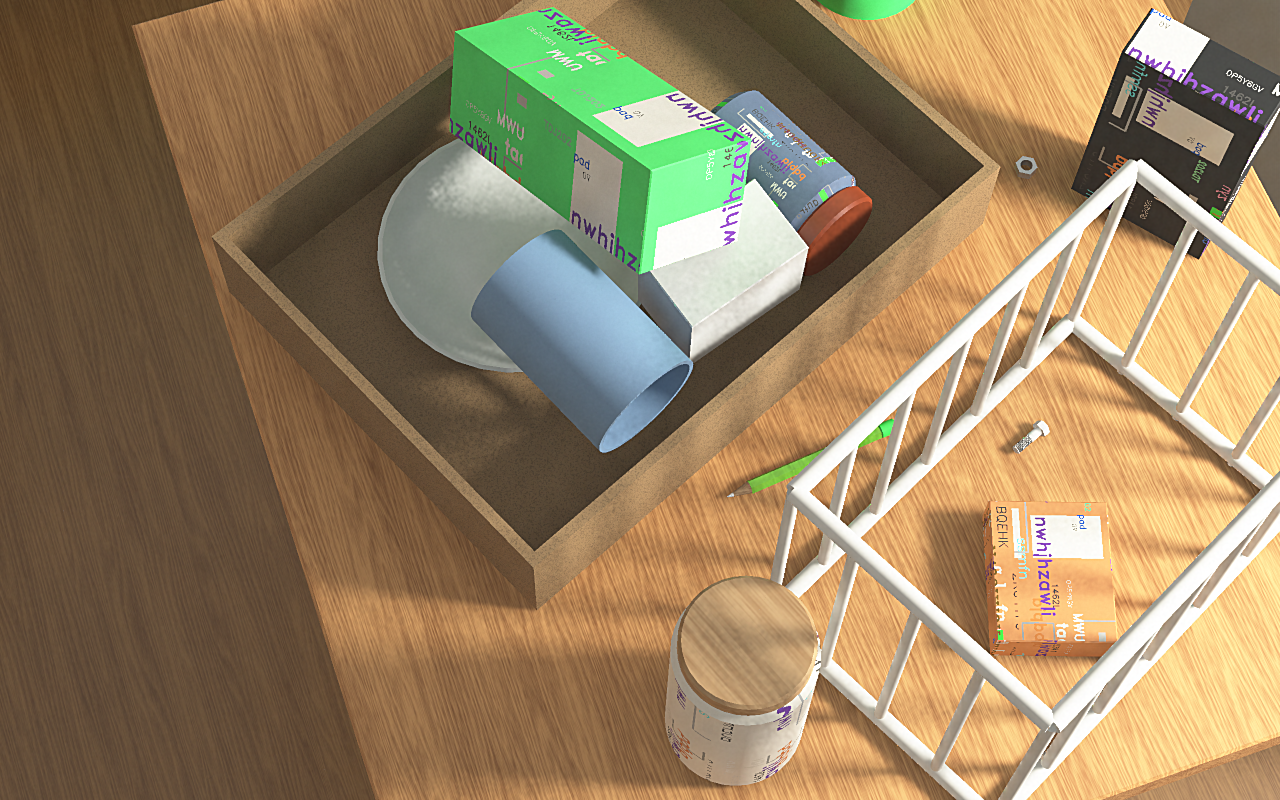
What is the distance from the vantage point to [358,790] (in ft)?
6.570

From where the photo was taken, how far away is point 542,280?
1351mm

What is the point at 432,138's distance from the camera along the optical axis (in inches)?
61.00

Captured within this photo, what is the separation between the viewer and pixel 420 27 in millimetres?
1597

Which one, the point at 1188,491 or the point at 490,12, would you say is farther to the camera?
the point at 490,12

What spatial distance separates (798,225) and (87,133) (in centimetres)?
104.4

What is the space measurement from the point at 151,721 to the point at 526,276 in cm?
84.2

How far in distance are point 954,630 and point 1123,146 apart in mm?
421

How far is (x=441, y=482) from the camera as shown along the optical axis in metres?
1.394

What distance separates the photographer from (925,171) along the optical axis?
5.045 feet

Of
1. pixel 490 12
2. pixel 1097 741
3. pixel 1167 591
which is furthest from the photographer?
pixel 490 12

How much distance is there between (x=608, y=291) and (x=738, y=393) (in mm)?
109

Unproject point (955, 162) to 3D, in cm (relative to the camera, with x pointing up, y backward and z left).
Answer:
(15.4, -149.8, -20.4)

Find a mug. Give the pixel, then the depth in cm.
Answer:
[581, 339], 134.1 cm

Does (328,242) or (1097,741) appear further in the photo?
(328,242)

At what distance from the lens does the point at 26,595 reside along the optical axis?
2072 millimetres

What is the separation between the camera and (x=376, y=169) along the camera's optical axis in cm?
152.2

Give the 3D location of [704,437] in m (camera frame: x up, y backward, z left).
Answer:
(-0.023, -1.420, -0.040)
